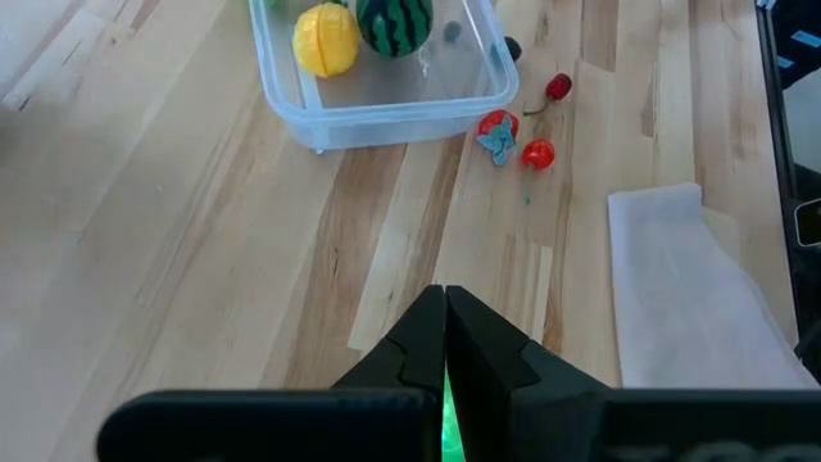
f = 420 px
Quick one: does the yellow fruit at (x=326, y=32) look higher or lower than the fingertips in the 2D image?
higher

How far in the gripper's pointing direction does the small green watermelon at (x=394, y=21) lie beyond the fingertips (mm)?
231

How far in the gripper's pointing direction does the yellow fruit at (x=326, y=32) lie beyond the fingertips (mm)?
241

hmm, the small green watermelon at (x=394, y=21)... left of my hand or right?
left

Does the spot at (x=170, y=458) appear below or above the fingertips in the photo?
below

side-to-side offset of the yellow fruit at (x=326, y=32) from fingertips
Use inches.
left by 3.0

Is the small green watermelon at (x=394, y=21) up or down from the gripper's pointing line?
up

